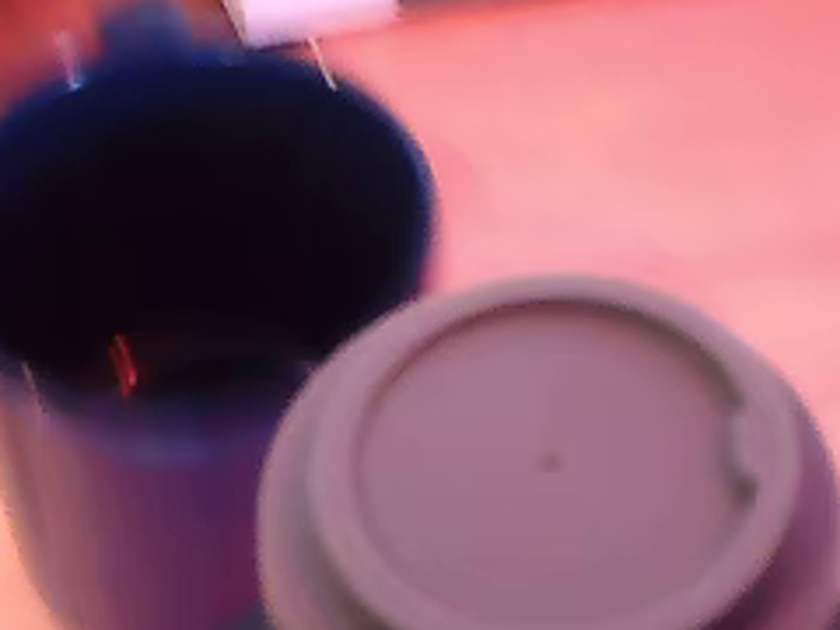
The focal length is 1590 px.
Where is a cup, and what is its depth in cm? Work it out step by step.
Pixel: (187, 218)
Endpoints: (17, 549), (275, 55)
Size in pixels = sqrt((275 - 17)^2 + (549 - 55)^2) = 557 px
Physical size: about 10.0 cm
Depth = focal length * physical size / size in pixels = 1590 * 10.0 / 557 = 28.5 cm
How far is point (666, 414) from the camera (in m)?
0.098
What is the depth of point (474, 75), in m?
0.408
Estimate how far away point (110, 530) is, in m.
0.255
